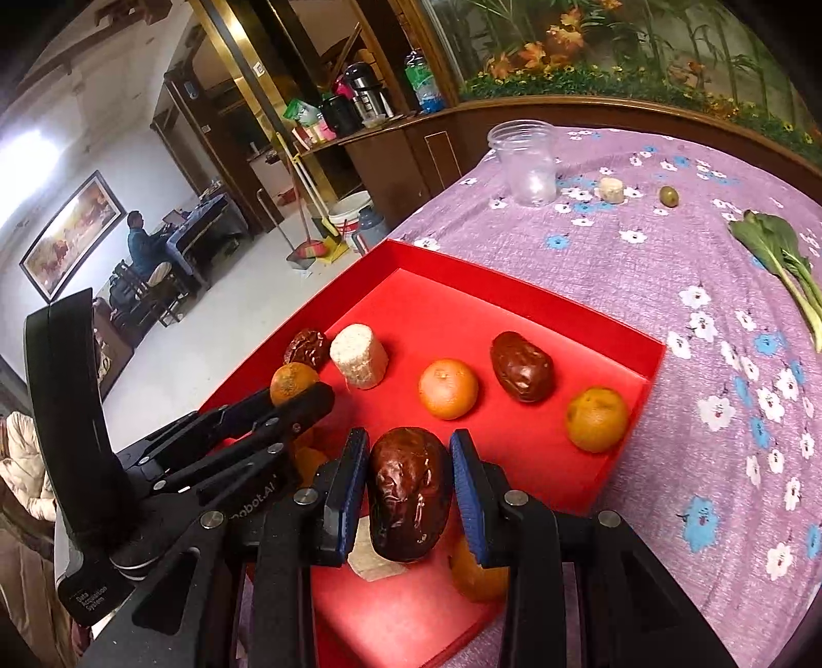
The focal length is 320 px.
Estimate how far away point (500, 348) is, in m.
0.173
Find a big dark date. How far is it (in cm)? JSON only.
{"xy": [409, 465], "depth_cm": 10.1}
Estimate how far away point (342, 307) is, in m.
0.266
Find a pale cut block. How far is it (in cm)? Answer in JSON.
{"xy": [360, 358], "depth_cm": 19.5}
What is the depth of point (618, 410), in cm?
11.9
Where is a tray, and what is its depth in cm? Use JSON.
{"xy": [429, 304], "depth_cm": 24.4}
